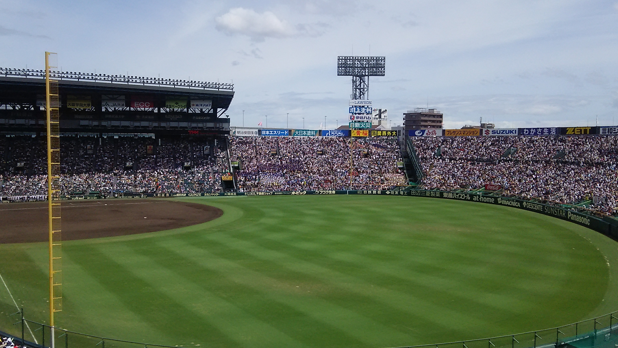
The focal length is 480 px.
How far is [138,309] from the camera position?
808 inches

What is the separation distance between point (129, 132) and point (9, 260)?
49513mm

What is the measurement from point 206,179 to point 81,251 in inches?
1731

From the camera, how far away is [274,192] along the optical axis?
250ft

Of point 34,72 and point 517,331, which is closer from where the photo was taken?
point 517,331

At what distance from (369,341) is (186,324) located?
726 centimetres

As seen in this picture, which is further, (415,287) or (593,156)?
(593,156)

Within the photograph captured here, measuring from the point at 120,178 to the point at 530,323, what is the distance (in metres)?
64.3

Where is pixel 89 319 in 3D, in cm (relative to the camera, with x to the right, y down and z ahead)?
(-901, 598, 1927)

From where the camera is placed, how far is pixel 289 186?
7791 cm

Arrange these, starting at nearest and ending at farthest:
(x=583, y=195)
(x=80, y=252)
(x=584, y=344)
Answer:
(x=584, y=344) → (x=80, y=252) → (x=583, y=195)

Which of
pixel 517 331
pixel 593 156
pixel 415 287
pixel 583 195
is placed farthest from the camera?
pixel 593 156

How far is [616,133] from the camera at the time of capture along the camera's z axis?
70.5 m

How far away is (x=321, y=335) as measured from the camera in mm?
18219

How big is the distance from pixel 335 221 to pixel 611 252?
2155 cm

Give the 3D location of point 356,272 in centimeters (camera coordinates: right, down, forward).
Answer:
(268, 553, 2710)

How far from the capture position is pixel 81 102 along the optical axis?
7056 cm

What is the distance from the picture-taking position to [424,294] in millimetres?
23223

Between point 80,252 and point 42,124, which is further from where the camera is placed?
point 42,124

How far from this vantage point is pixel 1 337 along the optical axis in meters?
15.6

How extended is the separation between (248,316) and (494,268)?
15.7 m

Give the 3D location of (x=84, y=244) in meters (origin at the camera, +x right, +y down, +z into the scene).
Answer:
(-16.12, 5.06, 33.71)

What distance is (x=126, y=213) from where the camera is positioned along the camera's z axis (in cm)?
4949
